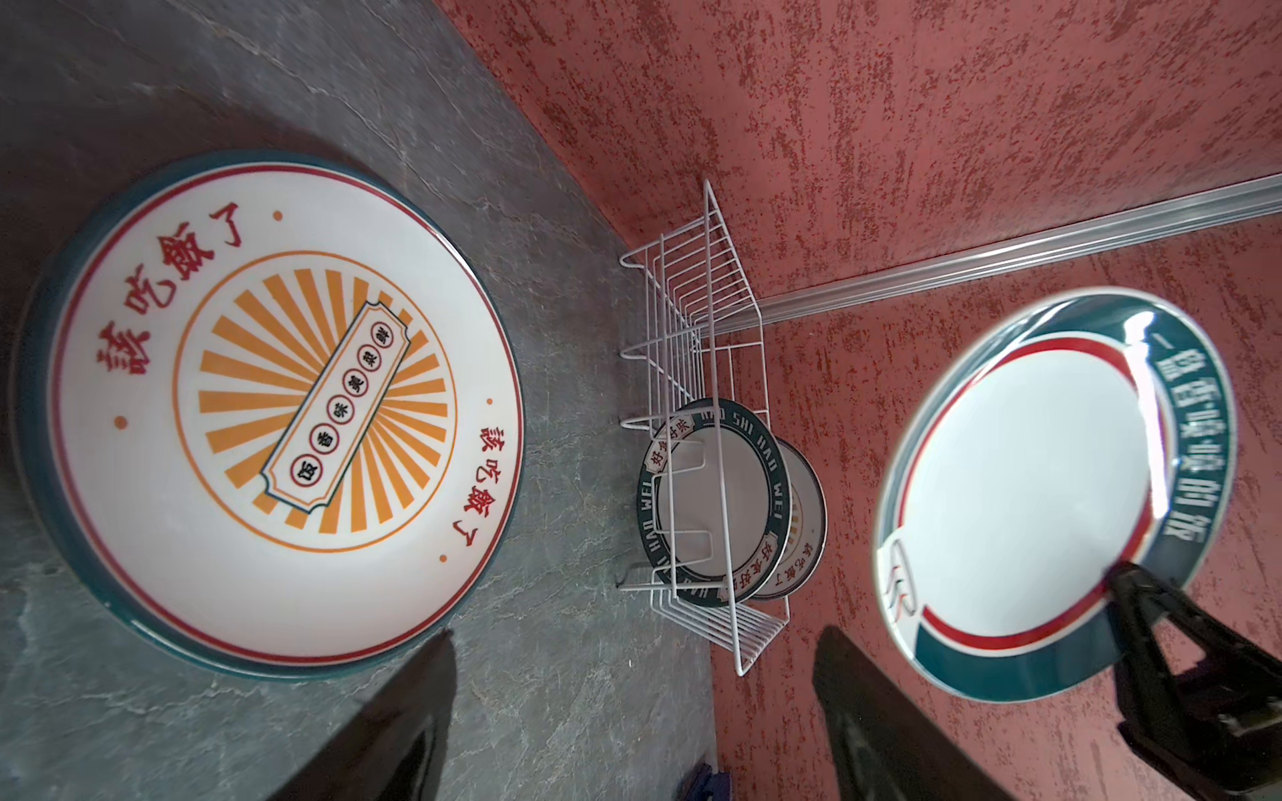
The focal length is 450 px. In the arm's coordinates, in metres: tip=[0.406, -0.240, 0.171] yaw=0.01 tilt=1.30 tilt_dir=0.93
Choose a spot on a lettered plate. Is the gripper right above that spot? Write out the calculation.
Lettered plate: pixel (269, 438)
Where the gripper would land: (239, 645)
Error right in the image ≈ -0.002 m
Error up in the image ≈ 0.068 m
Image right, in the arm's axes = (cos(yaw), sin(yaw)) = (cos(0.01), sin(0.01)) = (1.000, 0.010)
Image up, in the arm's axes = (-sin(yaw), cos(yaw)) = (-0.010, 1.000)
Move = error right × image right + error up × image up = -0.002 × (1.000, 0.010) + 0.068 × (-0.010, 1.000) = (-0.003, 0.068) m
New position = tip + move = (0.406, -0.240) + (-0.003, 0.068) = (0.403, -0.172) m
Distance to move = √((-0.003)² + 0.068²) = 0.068 m
Lined up (within 0.02 m)? 0.068 ≥ 0.02, so no
